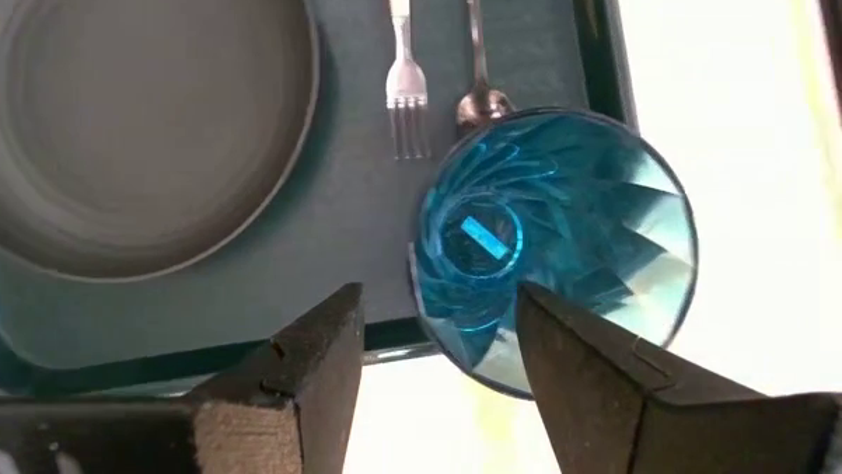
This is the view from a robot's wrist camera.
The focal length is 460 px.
If the dark green rectangular tray at (x=52, y=335) were pushed to the right in the image, would it end up nearer the photo's centre?
yes
Is the spoon at (x=485, y=104) inside a full-height crop that spans from the image's left edge to the gripper?
no
